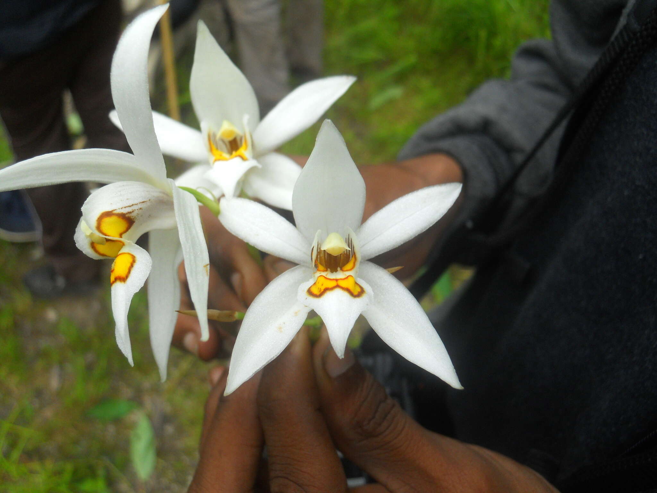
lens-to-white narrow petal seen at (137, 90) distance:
17.1cm
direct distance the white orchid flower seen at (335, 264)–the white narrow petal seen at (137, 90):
7.0cm
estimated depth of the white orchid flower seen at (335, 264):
18.9cm
